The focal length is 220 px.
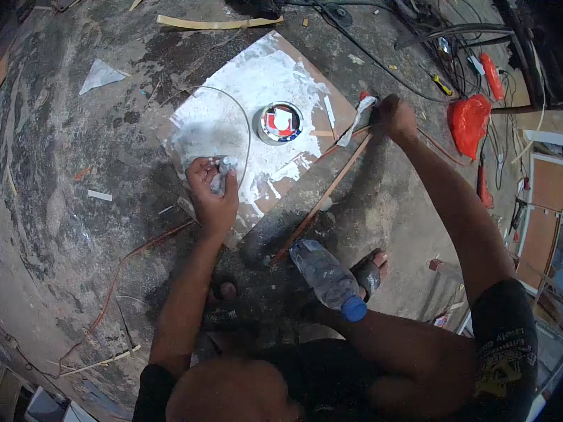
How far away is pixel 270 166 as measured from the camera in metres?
0.42

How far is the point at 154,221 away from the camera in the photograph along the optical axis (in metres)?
0.39

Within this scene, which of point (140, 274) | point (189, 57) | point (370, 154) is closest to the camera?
point (189, 57)

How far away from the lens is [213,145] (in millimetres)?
385

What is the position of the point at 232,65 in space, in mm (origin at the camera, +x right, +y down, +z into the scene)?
(-96, -298, 360)

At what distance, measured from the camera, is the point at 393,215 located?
54.5 centimetres

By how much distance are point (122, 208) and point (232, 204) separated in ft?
0.82

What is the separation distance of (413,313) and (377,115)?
771mm

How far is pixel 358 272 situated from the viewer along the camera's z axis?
0.52 m

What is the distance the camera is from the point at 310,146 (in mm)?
429

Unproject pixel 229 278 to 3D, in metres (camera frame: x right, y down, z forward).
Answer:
(-0.115, 0.150, 0.452)

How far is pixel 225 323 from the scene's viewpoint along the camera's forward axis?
0.47 metres

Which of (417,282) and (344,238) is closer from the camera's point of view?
(344,238)

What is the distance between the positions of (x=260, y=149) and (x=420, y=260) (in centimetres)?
64.5

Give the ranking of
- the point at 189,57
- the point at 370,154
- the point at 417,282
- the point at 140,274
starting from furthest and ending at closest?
1. the point at 417,282
2. the point at 370,154
3. the point at 140,274
4. the point at 189,57

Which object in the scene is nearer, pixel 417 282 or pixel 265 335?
pixel 265 335

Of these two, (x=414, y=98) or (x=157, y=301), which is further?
(x=414, y=98)

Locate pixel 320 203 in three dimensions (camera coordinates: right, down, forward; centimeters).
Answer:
(8.6, -1.7, 47.6)

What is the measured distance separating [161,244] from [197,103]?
29.8 centimetres

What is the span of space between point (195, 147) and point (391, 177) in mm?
472

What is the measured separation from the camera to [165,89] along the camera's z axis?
0.34m

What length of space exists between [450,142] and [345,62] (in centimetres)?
47.9

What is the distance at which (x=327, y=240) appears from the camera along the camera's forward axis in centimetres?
49.5
